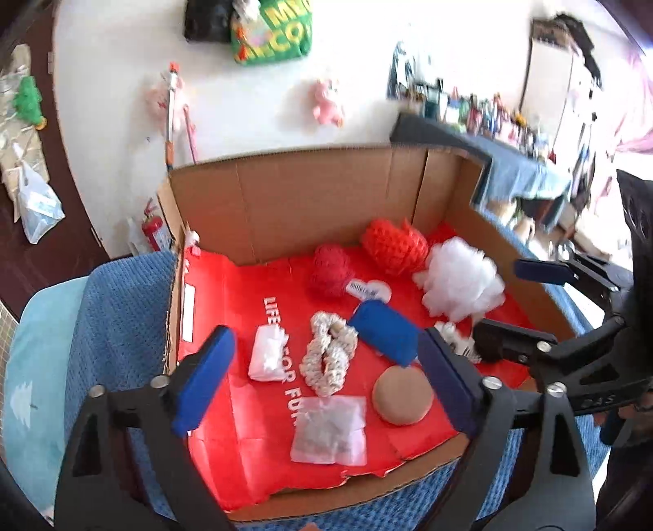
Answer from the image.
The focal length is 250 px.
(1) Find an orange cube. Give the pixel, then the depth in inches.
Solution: I can't spot any orange cube.
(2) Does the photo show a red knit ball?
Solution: yep
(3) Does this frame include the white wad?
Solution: yep
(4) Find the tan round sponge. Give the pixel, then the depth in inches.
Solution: column 402, row 394, 7.2 inches
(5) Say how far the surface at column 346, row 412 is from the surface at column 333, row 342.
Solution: 2.5 inches
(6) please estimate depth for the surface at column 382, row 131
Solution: 49.3 inches
